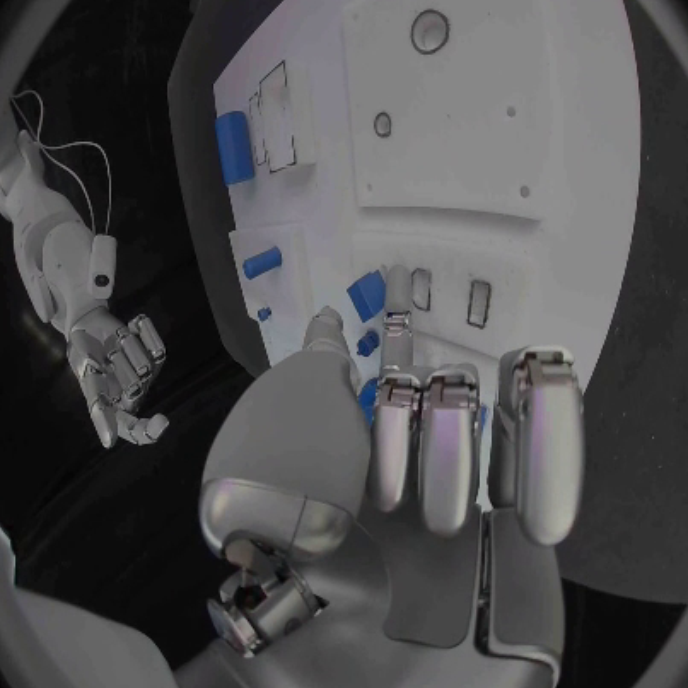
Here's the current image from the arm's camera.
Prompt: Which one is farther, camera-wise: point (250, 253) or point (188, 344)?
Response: point (188, 344)

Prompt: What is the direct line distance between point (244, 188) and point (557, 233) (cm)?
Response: 28.0

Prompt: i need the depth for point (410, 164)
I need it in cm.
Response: 10.8

